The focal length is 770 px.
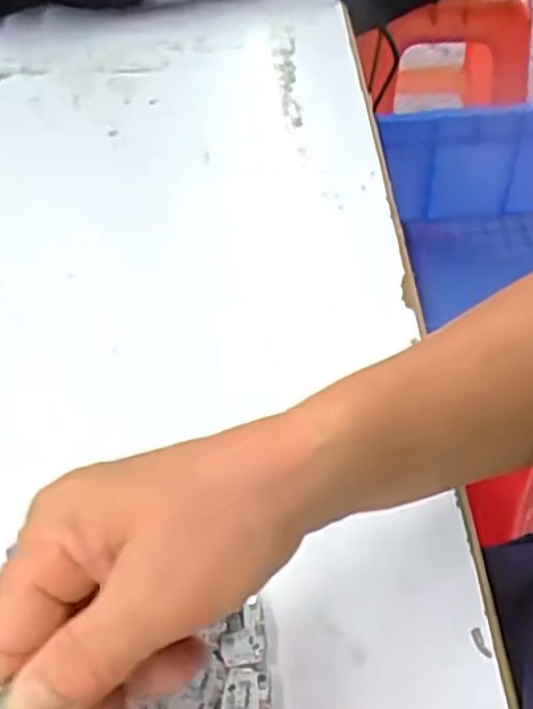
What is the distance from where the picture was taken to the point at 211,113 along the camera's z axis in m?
0.55

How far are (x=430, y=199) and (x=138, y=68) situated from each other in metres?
0.37

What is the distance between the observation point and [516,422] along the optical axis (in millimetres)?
303

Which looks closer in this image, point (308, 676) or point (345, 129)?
point (308, 676)

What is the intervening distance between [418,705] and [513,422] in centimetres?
12.2

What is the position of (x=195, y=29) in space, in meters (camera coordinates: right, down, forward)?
(-0.053, -0.250, 0.612)

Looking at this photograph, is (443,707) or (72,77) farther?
(72,77)

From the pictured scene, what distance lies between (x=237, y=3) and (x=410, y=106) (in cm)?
121.8

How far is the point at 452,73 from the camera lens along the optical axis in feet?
5.47

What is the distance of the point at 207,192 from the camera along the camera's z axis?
0.51m

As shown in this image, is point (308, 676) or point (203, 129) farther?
point (203, 129)

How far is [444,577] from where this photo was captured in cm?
33.6

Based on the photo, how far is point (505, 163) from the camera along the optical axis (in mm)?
833

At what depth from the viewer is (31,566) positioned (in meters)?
0.23

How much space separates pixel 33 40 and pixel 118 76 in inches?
3.04

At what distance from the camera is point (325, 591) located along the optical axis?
0.33 meters

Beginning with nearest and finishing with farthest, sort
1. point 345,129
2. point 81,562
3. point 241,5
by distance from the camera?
1. point 81,562
2. point 345,129
3. point 241,5

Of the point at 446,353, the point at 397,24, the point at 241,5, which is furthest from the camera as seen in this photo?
the point at 397,24

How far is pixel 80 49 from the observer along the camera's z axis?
599mm

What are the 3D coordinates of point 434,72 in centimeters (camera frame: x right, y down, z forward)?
(36.1, -60.2, 164.2)

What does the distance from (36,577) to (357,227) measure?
0.31m

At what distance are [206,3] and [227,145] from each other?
17.0cm

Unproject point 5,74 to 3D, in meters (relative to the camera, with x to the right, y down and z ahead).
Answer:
(-0.187, -0.203, 0.591)
